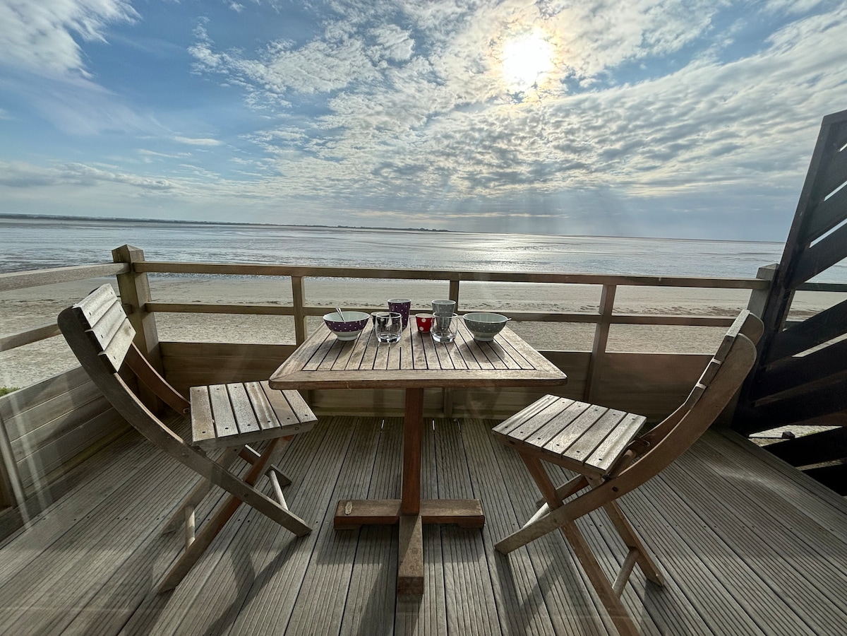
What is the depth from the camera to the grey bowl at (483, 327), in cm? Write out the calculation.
Opposite edges: (463, 318), (508, 321)
Physical size across the line of sight ≈ 17.5 cm
Size in pixels = √((508 - 463)² + (321 - 318)²) = 45 px
Focal length ≈ 330 px
Distance = focal length · physical size / size in pixels = 330 · 17.5 / 45 = 128.3 cm
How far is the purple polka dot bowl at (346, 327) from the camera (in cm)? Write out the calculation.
Opposite edges: (322, 316), (368, 322)
Physical size across the line of sight ≈ 17.4 cm
Size in pixels = √((368 - 322)² + (322 - 316)²) = 46 px
Distance = focal length · physical size / size in pixels = 330 · 17.4 / 46 = 124.8 cm
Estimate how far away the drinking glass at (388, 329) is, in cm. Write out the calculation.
Opposite edges: (388, 311), (388, 343)
Physical size across the line of sight ≈ 12.6 cm
Size in pixels = 343 - 311 = 32 px
Distance = focal length · physical size / size in pixels = 330 · 12.6 / 32 = 129.9 cm
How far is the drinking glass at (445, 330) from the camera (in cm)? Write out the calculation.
Opposite edges: (444, 316), (444, 343)
Physical size across the line of sight ≈ 10.8 cm
Size in pixels = 343 - 316 = 27 px
Distance = focal length · physical size / size in pixels = 330 · 10.8 / 27 = 132.0 cm
